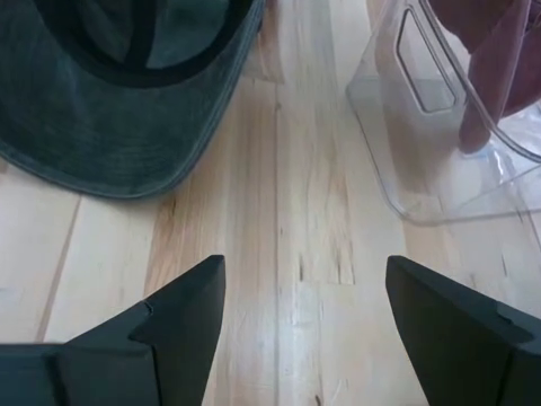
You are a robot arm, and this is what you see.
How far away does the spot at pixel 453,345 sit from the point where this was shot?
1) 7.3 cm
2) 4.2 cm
1)
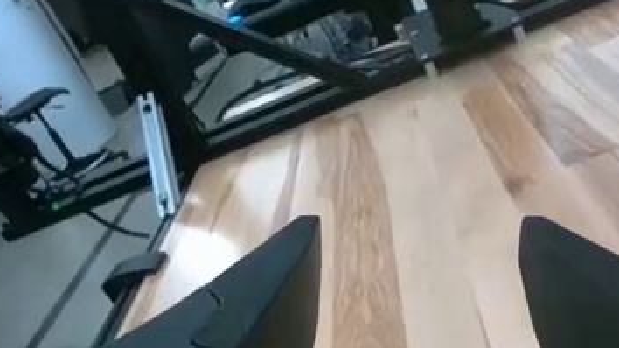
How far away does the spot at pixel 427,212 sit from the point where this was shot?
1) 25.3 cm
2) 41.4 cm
2)
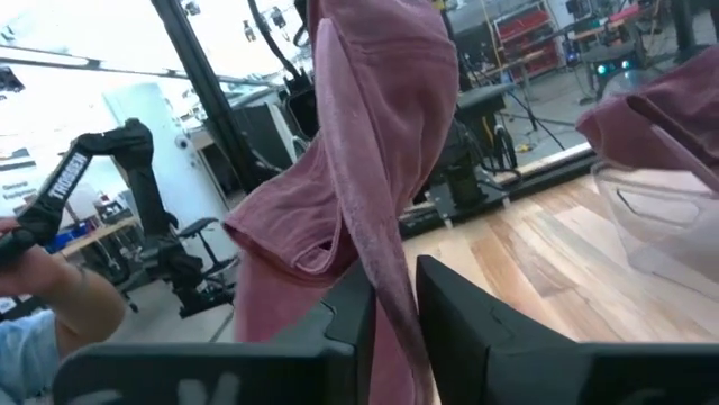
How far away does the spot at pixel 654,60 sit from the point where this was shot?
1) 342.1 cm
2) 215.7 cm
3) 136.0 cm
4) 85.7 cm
1)
